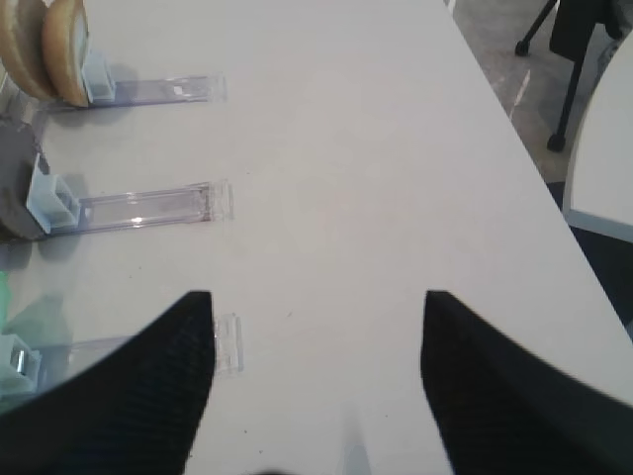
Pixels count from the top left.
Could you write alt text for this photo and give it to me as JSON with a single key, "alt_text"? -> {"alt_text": "A robot gripper's view of a white tabletop with three clear plastic strips on the left, some holding upright items against small pale blocks."}
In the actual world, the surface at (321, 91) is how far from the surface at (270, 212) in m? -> The real-world distance between the surface at (321, 91) and the surface at (270, 212) is approximately 0.150 m.
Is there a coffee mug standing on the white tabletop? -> No, there's no coffee mug on the tabletop.
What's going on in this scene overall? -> Two dark, blurry gripper fingers reach in from the bottom over a mostly empty white table. Along the left side are three clear strips with small pale blocks, next to tan, dark and green items that are partly cut off. At the upper right there's the edge of another white surface and some dark legs on a grey floor.
